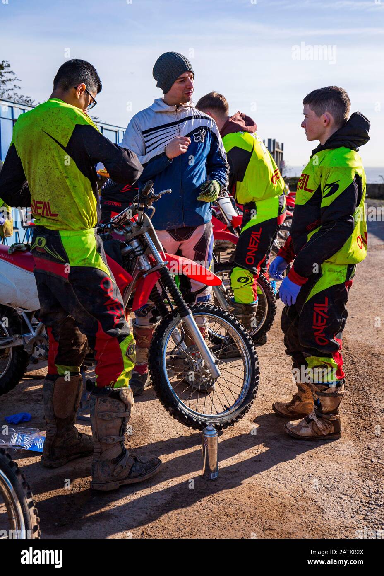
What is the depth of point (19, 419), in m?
3.918
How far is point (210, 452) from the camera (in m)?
3.088
